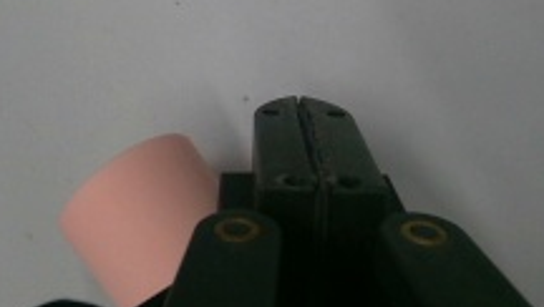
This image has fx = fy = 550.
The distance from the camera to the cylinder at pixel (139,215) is 9.2 cm.
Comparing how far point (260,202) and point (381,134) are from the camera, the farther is point (381,134).
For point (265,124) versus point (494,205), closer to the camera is point (265,124).
